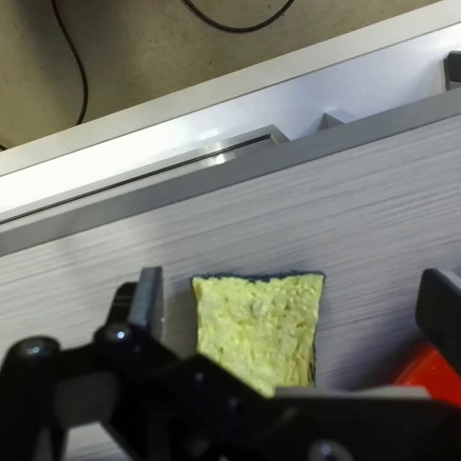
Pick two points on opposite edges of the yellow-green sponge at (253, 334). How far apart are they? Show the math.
True span ≈ 4.6 cm
Opposite edges: (196, 336), (315, 332)
Apparent span = √((315 − 196)² + (336 − 332)²) = 119 px
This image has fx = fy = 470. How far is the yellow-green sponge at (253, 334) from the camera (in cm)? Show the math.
Depth = focal length × true span ÷ apparent span = 470 × 4.6 ÷ 119 = 18.2 cm
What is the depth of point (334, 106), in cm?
64.3
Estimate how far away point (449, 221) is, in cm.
18.6
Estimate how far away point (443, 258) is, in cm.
19.3
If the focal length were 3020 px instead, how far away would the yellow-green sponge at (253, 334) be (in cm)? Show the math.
Depth = focal length × true span ÷ apparent span = 3020 × 4.6 ÷ 119 = 116.7 cm
